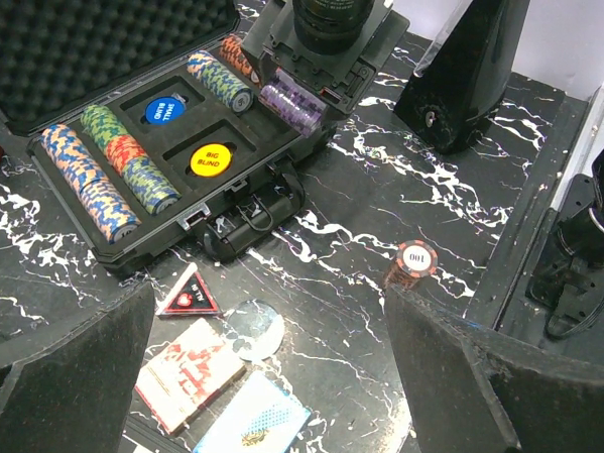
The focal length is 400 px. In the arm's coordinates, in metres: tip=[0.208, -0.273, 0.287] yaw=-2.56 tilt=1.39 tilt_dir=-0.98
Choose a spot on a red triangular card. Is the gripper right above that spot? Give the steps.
Red triangular card: pixel (191, 298)
Going straight down, the gripper lands at: (270, 397)
Error right in the picture: about -0.086 m
Error up in the picture: about 0.102 m
Picture right, in the arm's axes = (cos(yaw), sin(yaw)) = (cos(-2.56), sin(-2.56)) = (-0.836, -0.549)
Picture up, in the arm's axes = (-sin(yaw), cos(yaw)) = (0.549, -0.836)
Move = error right * picture right + error up * picture up = -0.086 * (-0.836, -0.549) + 0.102 * (0.549, -0.836) = (0.128, -0.038) m
Target = tip + move = (0.208, -0.273) + (0.128, -0.038) = (0.336, -0.311) m
Length of the move = sqrt(0.128^2 + (-0.038)^2) = 0.134 m
Lined up (within 0.02 m)? 0.134 >= 0.02, so no
